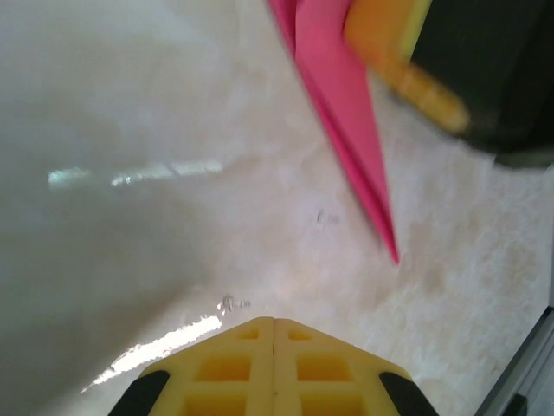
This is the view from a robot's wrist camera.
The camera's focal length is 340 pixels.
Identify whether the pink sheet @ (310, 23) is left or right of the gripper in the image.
right

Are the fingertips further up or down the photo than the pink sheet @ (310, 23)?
down

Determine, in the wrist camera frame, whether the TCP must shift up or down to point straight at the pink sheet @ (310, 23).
up

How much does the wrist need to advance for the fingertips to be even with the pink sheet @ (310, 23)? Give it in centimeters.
7.5 cm

